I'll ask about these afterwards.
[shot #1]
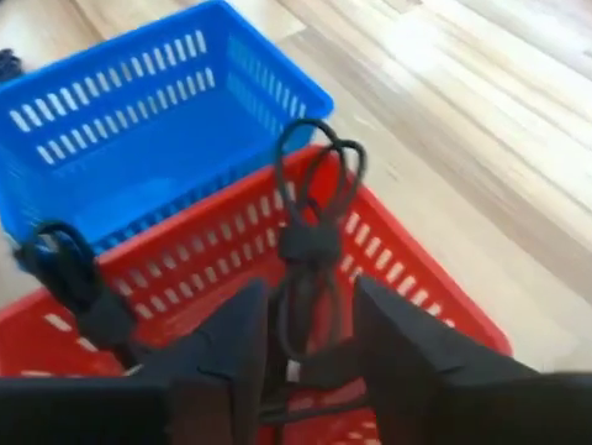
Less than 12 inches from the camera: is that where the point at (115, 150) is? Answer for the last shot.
Yes
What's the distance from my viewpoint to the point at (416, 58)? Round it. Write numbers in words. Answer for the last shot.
Twelve inches
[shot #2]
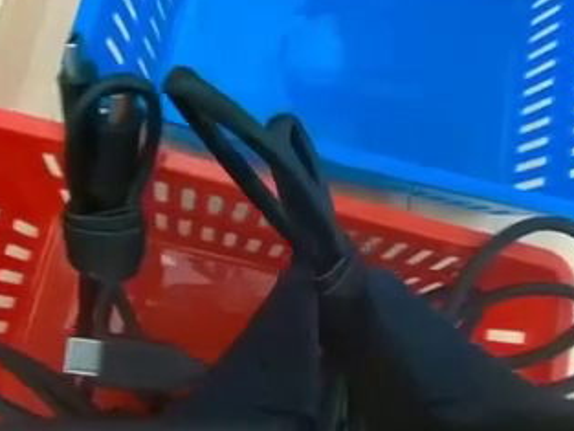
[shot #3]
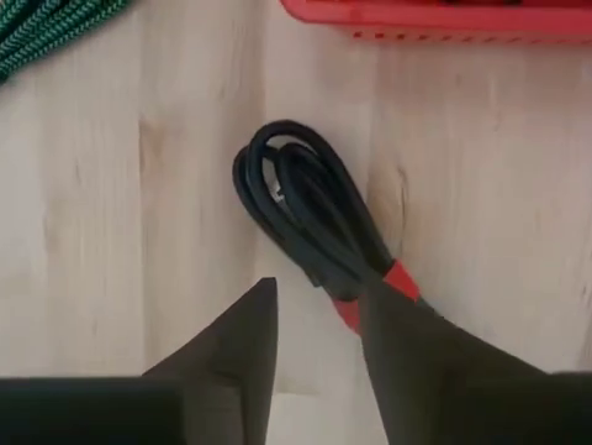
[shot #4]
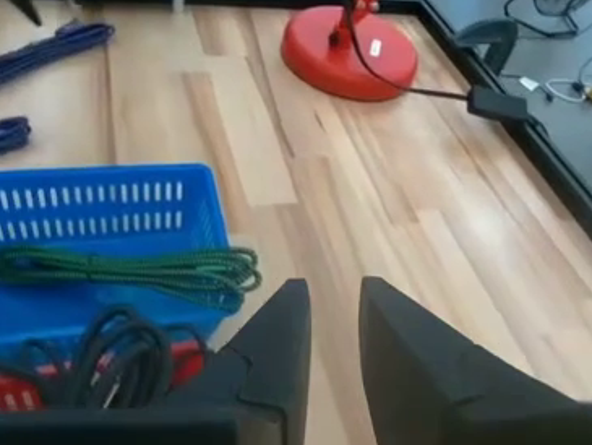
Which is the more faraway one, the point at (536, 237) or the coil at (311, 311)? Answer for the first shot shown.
The point at (536, 237)
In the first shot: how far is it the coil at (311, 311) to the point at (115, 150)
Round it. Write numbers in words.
Seven inches
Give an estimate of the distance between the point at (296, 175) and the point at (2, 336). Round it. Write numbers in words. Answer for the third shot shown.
Six inches
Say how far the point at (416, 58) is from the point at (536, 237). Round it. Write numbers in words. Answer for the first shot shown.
Six inches
